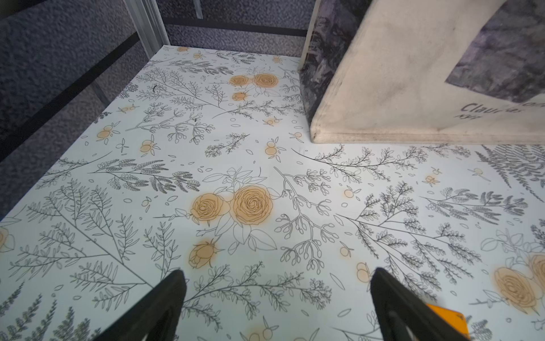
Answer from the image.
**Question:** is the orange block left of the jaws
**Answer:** No.

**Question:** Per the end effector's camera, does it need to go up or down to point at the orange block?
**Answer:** Down.

